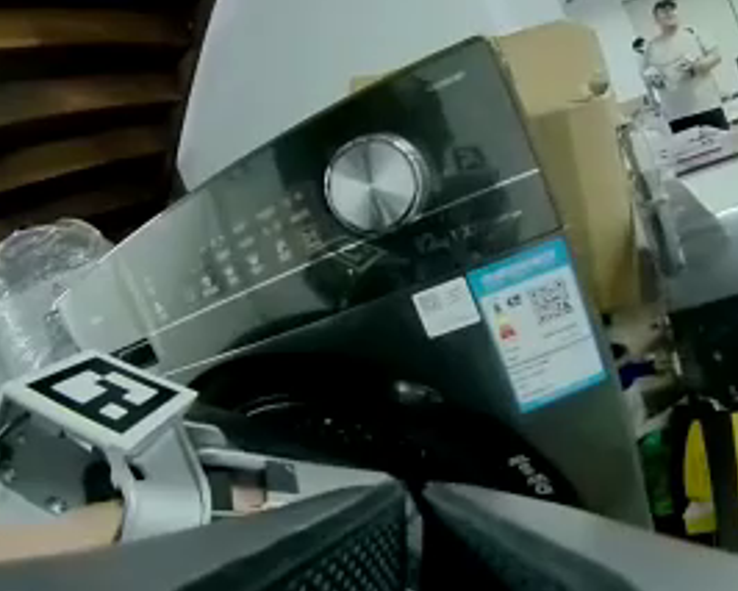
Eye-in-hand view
Is the surface at (129, 328) at a shallower depth than the washing machine located at (448, 295)?
Answer:
no
Say the depth of the surface at (176, 256). (in centimetres)
Answer:
35.2 cm
Which sits in front relative to the camera, the surface at (187, 131) or the surface at (631, 500)?
Answer:
the surface at (631, 500)
what is distance of the surface at (362, 165) to the camera
(in centimetres)
Answer:
25.4 cm
I'd like the distance from the camera to the surface at (409, 309). (in centimetres)
Answer:
28.9 cm
Estimate depth: the surface at (309, 206). (in centimetres)
Answer:
29.0 cm
If I drew a straight line from the surface at (631, 500) to the washing machine located at (448, 295), how long would it be (centimetres)?
Answer:
23.8 cm
